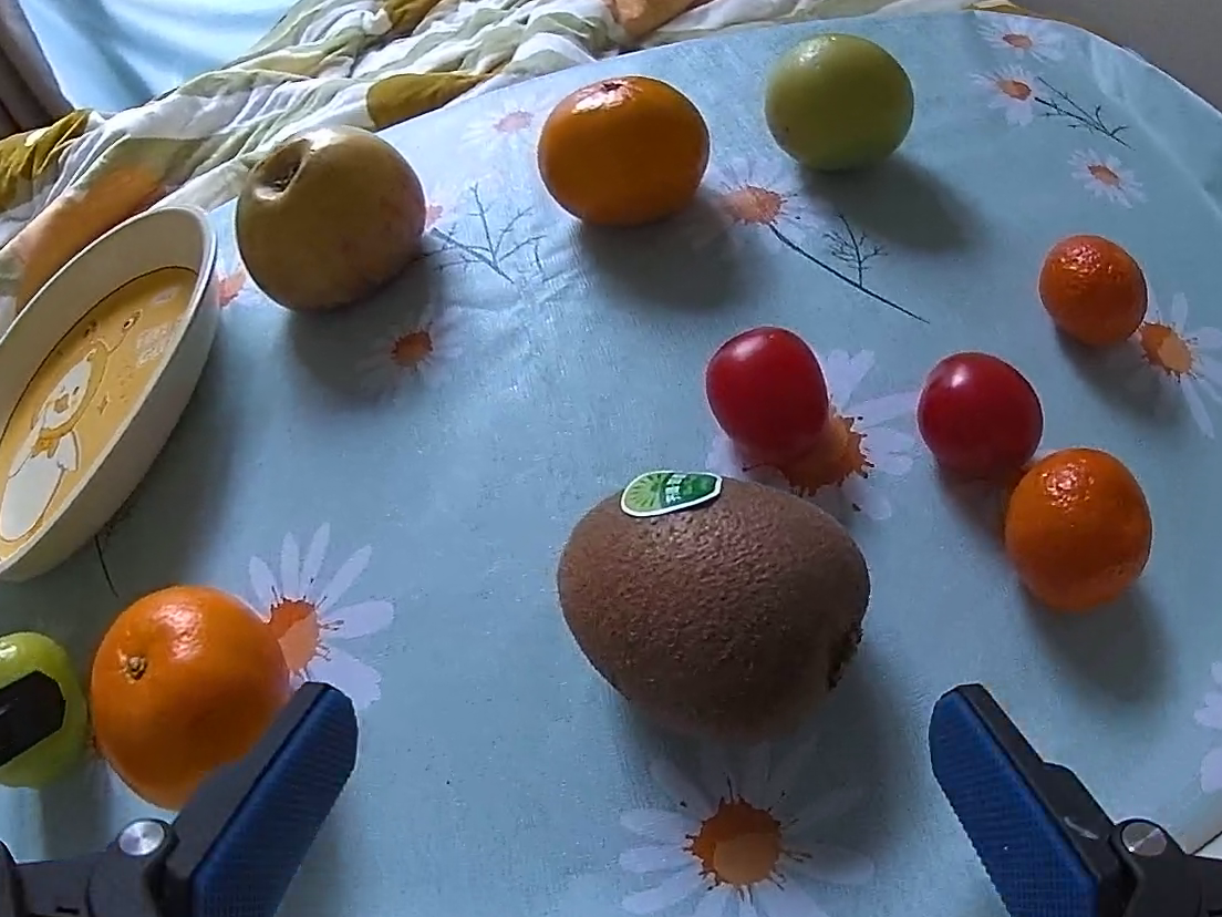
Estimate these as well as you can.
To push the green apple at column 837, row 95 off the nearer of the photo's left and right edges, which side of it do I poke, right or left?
Left.
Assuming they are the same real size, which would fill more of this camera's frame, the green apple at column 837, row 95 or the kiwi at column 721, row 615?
The kiwi.
